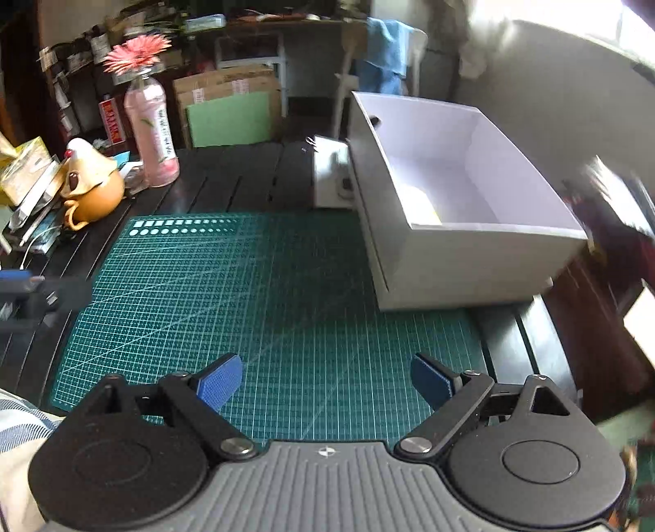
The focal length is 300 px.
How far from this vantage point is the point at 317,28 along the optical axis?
48.75 inches

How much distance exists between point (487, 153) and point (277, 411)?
0.442 meters

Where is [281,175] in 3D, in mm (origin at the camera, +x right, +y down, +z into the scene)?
(-75, -175, 460)

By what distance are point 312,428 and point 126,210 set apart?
0.421 meters

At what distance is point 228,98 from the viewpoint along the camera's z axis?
52.17 inches

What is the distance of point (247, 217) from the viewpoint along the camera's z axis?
1.261 ft

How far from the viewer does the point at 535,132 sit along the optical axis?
838 mm

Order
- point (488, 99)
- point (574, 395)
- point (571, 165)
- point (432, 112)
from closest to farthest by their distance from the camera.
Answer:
1. point (574, 395)
2. point (432, 112)
3. point (571, 165)
4. point (488, 99)

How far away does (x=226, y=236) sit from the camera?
14.15 inches

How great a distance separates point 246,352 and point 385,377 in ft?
0.411

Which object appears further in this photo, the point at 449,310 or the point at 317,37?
the point at 317,37

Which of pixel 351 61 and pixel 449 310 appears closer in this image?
pixel 449 310

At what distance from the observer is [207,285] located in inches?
12.18

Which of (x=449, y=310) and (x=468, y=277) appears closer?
(x=468, y=277)

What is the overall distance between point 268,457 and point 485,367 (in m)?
0.268

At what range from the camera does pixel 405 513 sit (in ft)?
0.126

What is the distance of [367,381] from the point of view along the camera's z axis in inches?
9.87

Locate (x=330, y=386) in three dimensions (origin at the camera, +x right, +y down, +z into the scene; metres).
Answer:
(0.002, 0.086, 0.247)

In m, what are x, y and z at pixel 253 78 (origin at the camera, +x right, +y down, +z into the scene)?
(-0.411, -1.128, 1.349)

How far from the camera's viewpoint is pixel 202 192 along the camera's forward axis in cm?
42.6

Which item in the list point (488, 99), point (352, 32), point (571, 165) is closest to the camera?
point (571, 165)

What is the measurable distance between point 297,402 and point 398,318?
12.7 cm

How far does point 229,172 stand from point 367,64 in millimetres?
862
